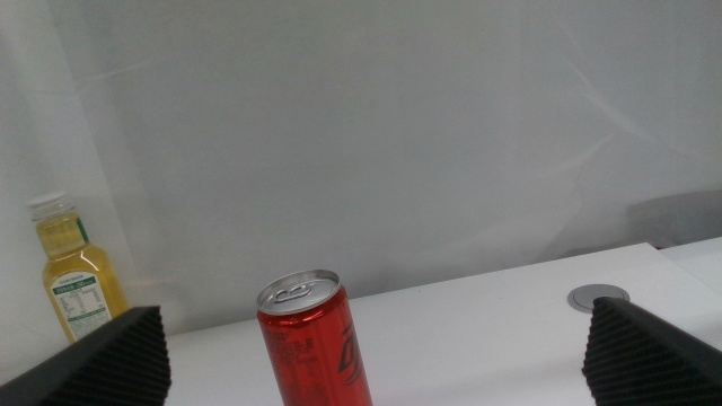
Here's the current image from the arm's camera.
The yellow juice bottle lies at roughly 0.536 metres from the camera.
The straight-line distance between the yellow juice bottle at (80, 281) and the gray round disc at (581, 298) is 0.517 metres.
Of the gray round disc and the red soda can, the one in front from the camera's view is the red soda can.
